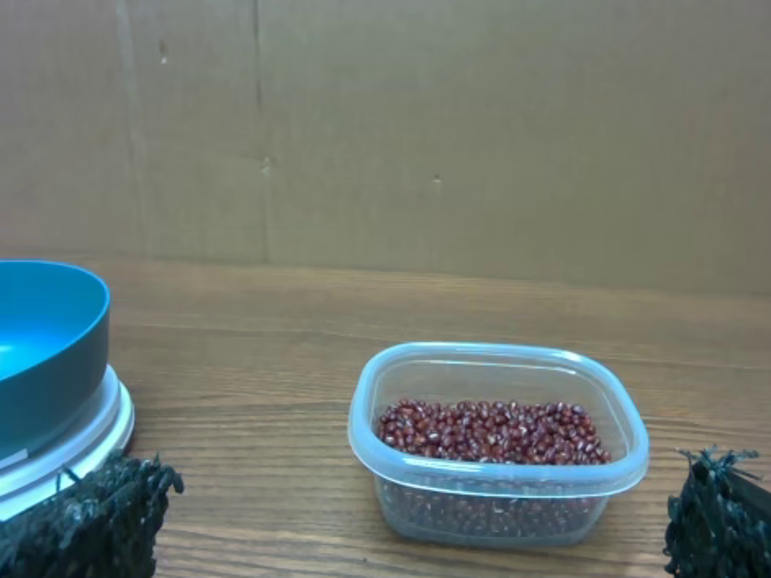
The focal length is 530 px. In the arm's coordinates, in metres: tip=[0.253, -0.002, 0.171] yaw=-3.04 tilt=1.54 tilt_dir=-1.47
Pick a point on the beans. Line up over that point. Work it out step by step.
Beans: pixel (490, 433)
Spot straight below the gripper: below the image
Gap right in the image: about 0.045 m
Gap up in the image: about 0.174 m
Image right, in the arm's axes = (cos(yaw), sin(yaw)) = (cos(-3.04), sin(-3.04)) = (-0.995, -0.101)
Image up, in the arm's axes = (-sin(yaw), cos(yaw)) = (0.101, -0.995)
Move = gap right * image right + gap up * image up = 0.045 * (-0.995, -0.101) + 0.174 * (0.101, -0.995) = (-0.027, -0.178) m
New position = tip + move = (0.253, -0.002) + (-0.027, -0.178) = (0.226, -0.180) m
Distance to move = sqrt((-0.027)^2 + (-0.178)^2) = 0.180 m
Lined up already (within 0.02 m)? 0.180 >= 0.02, so no
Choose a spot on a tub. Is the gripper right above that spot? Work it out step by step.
Tub: pixel (392, 485)
Spot straight below the gripper: below the image
Gap right in the image: about -0.009 m
Gap up in the image: about 0.126 m
Image right, in the arm's axes = (cos(yaw), sin(yaw)) = (cos(-3.04), sin(-3.04)) = (-0.995, -0.101)
Image up, in the arm's axes = (-sin(yaw), cos(yaw)) = (0.101, -0.995)
Move = gap right * image right + gap up * image up = -0.009 * (-0.995, -0.101) + 0.126 * (0.101, -0.995) = (0.022, -0.124) m
New position = tip + move = (0.253, -0.002) + (0.022, -0.124) = (0.275, -0.126) m
Distance to move = sqrt(0.022^2 + (-0.124)^2) = 0.126 m
Lined up (within 0.02 m)? 0.126 >= 0.02, so no
